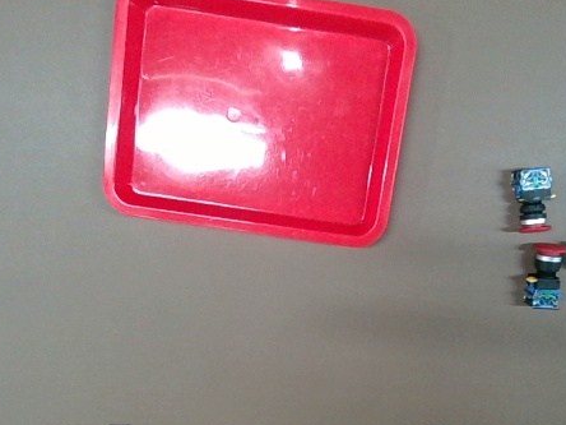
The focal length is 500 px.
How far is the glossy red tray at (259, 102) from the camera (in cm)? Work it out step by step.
Actual size ≈ 33.3 cm
Edges: (110, 89), (401, 134)
Size in pixels = √((401 - 110)² + (134 - 89)²) = 294 px
Depth = focal length × actual size / size in pixels = 500 × 33.3 / 294 = 56.6 cm
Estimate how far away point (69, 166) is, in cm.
59.3
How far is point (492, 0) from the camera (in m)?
0.567
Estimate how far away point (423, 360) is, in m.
0.643
